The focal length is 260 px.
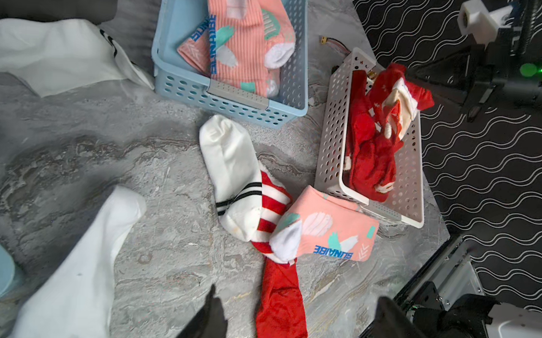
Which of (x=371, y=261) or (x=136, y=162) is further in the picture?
(x=371, y=261)

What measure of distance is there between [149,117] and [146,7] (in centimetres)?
16.8

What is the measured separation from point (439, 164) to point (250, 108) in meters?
0.548

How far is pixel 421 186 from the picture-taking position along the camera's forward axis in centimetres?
46.3

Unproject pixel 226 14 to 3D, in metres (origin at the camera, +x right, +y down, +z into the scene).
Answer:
(-0.065, -0.221, 0.401)

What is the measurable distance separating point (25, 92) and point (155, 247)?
211mm

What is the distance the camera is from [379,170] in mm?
448

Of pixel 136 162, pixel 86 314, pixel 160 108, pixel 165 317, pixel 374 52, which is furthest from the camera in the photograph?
pixel 374 52

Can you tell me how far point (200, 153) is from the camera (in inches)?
14.99

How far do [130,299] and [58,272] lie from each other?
82 mm

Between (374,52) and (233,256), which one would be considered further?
(374,52)

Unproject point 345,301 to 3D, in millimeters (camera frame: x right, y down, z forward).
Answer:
(128, 210, 417)

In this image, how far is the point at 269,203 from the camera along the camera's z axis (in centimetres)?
36.0

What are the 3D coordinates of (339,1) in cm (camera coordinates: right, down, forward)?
(18.8, -42.2, 66.6)

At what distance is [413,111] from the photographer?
15.36 inches

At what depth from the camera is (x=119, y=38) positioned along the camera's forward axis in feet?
1.224

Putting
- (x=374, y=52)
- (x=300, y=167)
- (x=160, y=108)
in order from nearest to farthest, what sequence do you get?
(x=160, y=108)
(x=300, y=167)
(x=374, y=52)

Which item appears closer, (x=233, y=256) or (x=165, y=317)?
(x=165, y=317)

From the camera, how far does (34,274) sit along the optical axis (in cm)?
27.7

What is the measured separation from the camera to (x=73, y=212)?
0.302 m

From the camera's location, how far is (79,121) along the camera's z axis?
0.328m

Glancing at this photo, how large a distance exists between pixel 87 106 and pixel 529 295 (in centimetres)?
89.7

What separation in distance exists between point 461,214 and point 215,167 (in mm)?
632
